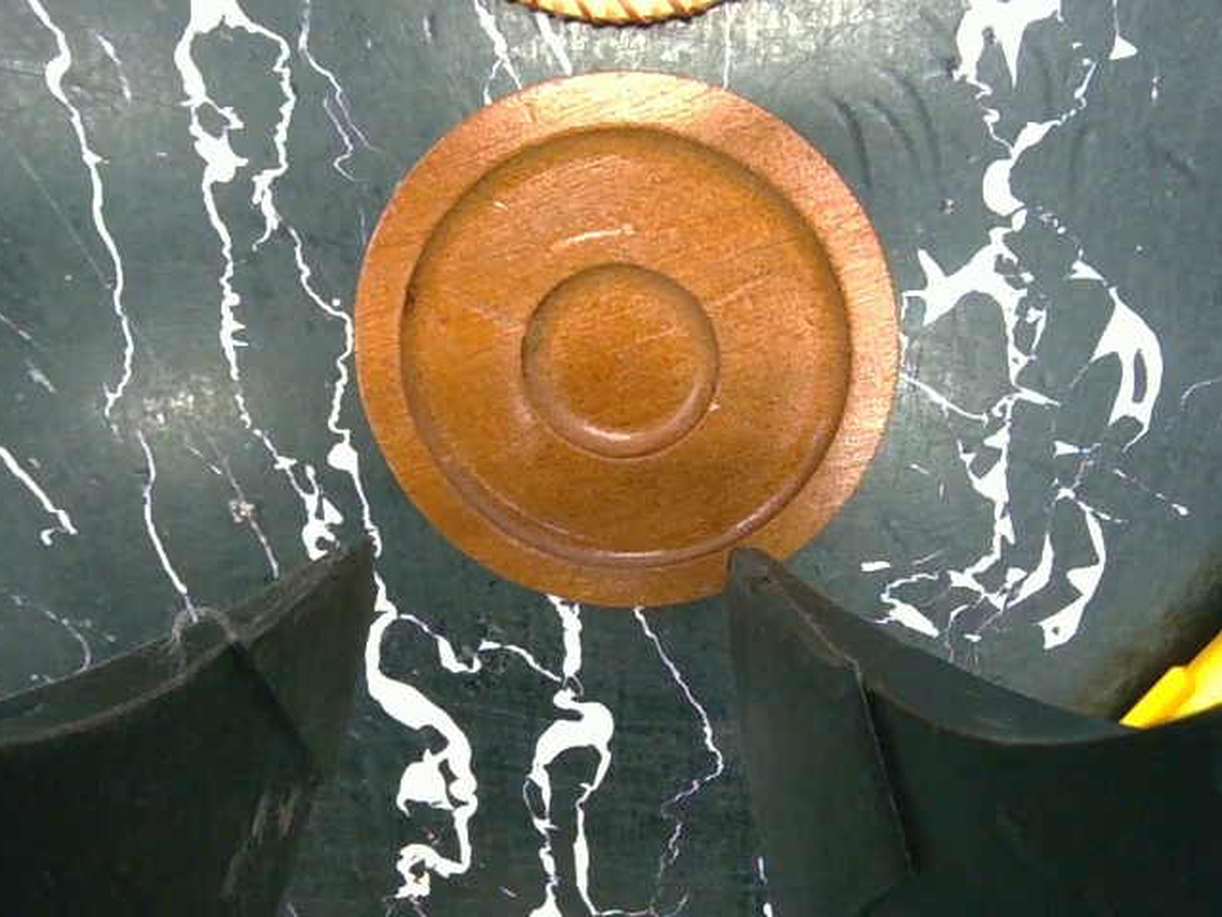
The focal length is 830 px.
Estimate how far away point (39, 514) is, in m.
0.211
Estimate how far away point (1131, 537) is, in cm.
17.8
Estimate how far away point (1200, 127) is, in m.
0.148
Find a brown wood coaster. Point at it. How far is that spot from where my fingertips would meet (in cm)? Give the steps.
Where the fingertips would meet: pixel (541, 565), depth ≈ 14.9 cm
Brown wood coaster: pixel (627, 314), depth ≈ 16.6 cm
Ahead = object depth - fingertip depth = 16.6 - 14.9 = 1.7 cm
Right of the fingertips ≈ 1.6 cm
Down from the fingertips ≈ -4.8 cm
Total distance = sqrt(ahead^2 + right^2 + down^2) = sqrt(1.7^2 + 1.6^2 + (-4.8)^2) = 5.3 cm
